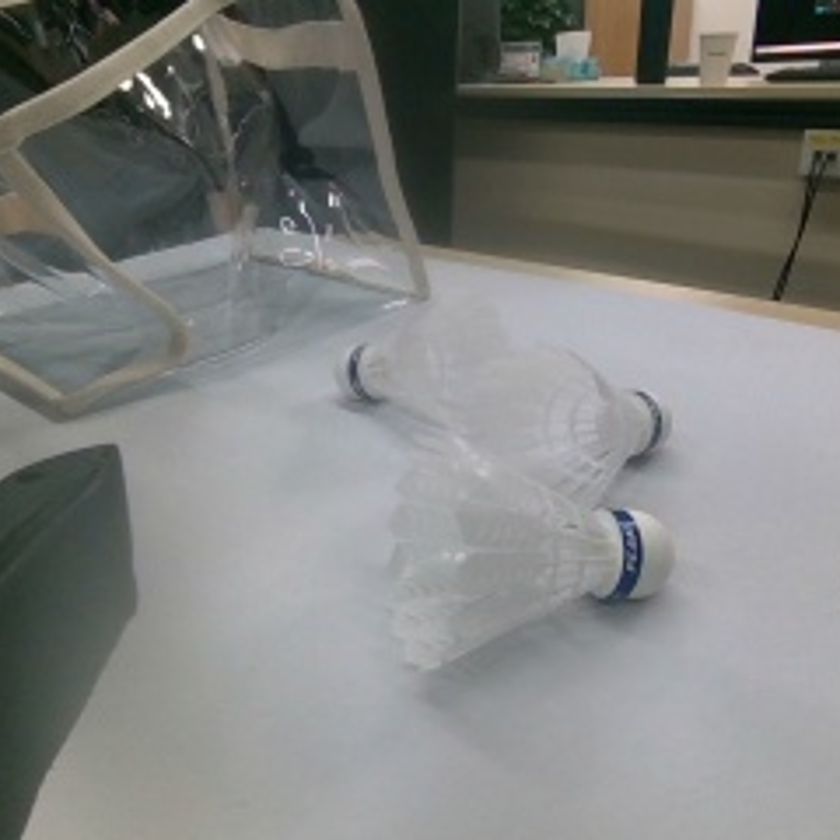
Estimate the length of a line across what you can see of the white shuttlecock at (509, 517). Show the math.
True size ~ 4.2 cm
Edges: (491, 462), (542, 615)
Size in pixels = sqrt((542 - 491)**2 + (615 - 462)**2) = 161 px
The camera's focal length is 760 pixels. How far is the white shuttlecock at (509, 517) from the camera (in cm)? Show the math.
Depth = focal length * true size / size in pixels = 760 * 4.2 / 161 = 19.8 cm
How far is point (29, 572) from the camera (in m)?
0.065
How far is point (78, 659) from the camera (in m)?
0.074
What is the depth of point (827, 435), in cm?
31.0
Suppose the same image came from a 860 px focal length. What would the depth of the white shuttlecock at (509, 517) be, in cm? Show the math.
Depth = focal length * true size / size in pixels = 860 * 4.2 / 161 = 22.4 cm
